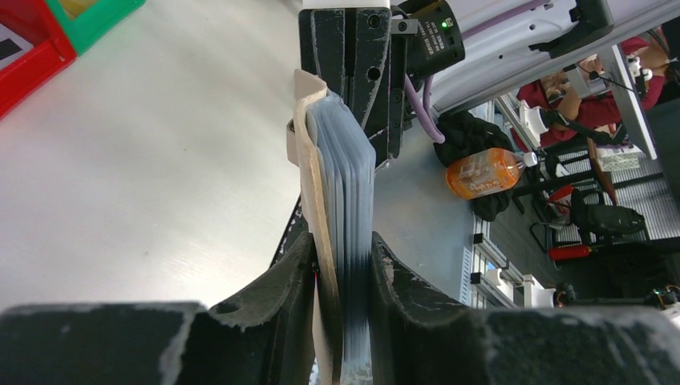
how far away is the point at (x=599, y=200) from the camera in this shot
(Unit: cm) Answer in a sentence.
The camera sees the point at (x=599, y=200) at a depth of 366.3 centimeters.

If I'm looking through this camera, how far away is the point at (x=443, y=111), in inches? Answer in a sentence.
In this image, the depth of the point at (x=443, y=111) is roughly 36.8 inches.

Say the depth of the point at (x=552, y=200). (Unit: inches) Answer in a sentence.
The range from the camera to the point at (x=552, y=200) is 160.4 inches.

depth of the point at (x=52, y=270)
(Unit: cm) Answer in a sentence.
The point at (x=52, y=270) lies at roughly 31.6 centimeters from the camera.

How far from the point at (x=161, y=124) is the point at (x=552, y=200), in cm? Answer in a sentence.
The point at (x=552, y=200) and the point at (x=161, y=124) sit about 453.3 centimeters from each other.

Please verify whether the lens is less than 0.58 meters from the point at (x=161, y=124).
Yes

